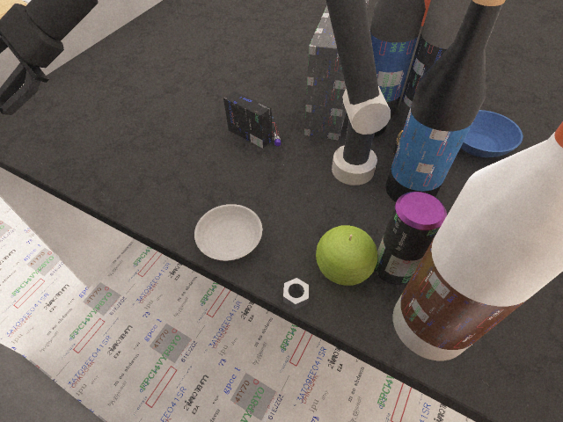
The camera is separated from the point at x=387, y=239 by 446 mm.
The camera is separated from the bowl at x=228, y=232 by 547 mm.
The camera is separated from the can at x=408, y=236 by 410 mm.
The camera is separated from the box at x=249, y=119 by 632 mm.
